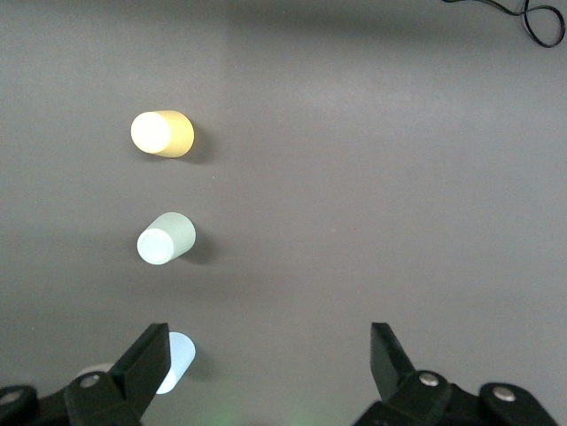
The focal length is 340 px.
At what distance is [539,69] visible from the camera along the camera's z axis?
0.540 metres

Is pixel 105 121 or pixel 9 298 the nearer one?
pixel 105 121

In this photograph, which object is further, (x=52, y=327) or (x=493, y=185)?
(x=52, y=327)

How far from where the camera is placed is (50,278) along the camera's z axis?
2.000 feet

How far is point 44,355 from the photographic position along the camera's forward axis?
640 mm

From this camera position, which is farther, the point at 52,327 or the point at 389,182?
the point at 52,327

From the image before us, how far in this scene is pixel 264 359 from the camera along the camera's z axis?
0.642 m

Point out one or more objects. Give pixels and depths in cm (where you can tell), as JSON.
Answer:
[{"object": "loose black cable", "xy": [532, 22]}, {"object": "light blue cup", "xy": [176, 358]}, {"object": "yellow cup", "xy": [162, 133], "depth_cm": 47.4}, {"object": "pale green cup", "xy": [166, 237], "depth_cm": 49.8}]

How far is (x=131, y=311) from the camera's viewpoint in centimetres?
62.3

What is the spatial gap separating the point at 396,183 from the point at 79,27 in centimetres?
56.3

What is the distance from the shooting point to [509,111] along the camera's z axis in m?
0.552

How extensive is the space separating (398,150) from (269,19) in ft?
0.948

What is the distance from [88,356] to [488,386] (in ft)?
2.377

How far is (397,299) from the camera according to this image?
617 mm

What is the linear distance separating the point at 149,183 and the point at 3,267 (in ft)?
1.022

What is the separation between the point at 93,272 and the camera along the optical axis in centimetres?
60.8

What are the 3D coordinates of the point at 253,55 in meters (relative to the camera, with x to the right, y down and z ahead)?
(-0.050, -0.249, 0.536)

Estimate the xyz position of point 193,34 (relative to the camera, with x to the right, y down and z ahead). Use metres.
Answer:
(-0.144, -0.280, 0.530)
